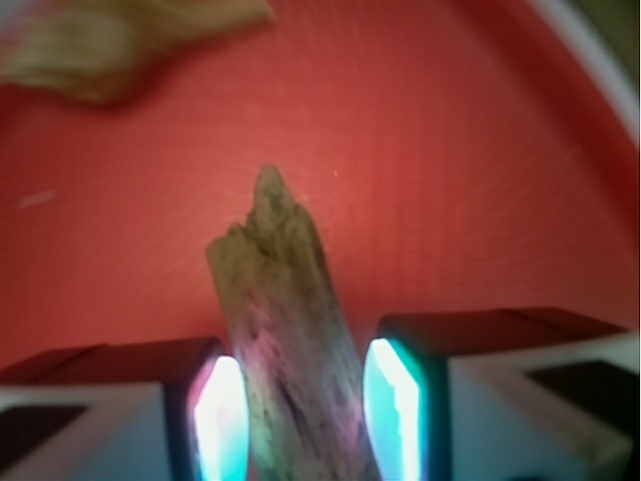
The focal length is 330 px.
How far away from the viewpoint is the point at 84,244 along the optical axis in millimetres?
105

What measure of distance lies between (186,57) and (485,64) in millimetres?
106

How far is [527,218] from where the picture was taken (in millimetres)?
112

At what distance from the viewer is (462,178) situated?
112 mm

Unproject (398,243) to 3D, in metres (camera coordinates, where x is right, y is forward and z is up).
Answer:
(0.031, 0.110, 0.001)

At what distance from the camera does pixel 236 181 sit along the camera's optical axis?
0.110m

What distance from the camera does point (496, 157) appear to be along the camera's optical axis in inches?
4.45

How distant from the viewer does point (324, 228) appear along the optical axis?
0.355 ft

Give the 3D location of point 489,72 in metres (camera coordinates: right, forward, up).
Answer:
(0.067, 0.115, 0.063)

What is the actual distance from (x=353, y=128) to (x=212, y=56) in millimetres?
54

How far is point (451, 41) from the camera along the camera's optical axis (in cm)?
11.5

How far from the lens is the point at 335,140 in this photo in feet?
0.364

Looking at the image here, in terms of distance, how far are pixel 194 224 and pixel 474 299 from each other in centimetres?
9.7

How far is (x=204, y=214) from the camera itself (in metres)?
0.109

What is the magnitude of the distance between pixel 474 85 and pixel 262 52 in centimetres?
7.6

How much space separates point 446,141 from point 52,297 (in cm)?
14.2

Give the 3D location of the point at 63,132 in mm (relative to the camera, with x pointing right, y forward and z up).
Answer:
(-82, 106, 38)

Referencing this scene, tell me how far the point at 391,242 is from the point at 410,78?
58 mm
